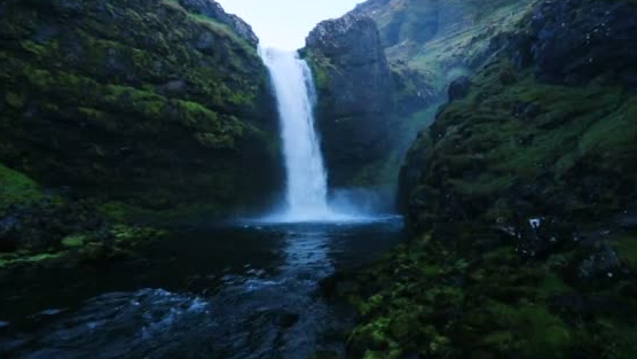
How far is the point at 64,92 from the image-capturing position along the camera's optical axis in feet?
109

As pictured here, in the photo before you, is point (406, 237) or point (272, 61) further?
point (272, 61)

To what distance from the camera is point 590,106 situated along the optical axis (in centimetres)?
2111

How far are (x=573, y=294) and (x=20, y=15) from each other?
42052mm

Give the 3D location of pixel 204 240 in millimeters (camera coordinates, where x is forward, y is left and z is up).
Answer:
(28400, 8299, -4422)

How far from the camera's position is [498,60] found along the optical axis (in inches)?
1596

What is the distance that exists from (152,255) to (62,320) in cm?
991

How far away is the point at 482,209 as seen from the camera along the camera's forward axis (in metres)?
19.3

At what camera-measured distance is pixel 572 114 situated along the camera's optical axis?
21491 millimetres

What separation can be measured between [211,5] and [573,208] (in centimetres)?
5744

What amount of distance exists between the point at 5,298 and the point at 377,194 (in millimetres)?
43550

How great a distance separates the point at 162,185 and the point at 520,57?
34824 millimetres

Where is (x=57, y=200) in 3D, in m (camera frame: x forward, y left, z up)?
(30.77, 20.61, -1.63)

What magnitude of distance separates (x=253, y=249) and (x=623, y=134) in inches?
776

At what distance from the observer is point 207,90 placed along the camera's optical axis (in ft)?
140

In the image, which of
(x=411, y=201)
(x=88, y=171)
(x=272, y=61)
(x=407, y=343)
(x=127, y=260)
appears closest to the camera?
(x=407, y=343)

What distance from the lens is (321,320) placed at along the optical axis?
12822mm

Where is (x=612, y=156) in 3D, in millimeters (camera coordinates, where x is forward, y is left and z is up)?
(14713, -11022, 860)

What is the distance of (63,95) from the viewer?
108 feet

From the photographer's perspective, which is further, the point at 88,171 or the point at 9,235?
the point at 88,171

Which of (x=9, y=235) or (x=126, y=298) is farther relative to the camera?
(x=9, y=235)

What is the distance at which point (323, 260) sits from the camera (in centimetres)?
2151

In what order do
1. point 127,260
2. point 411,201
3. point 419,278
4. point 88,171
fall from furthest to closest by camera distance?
point 88,171
point 411,201
point 127,260
point 419,278
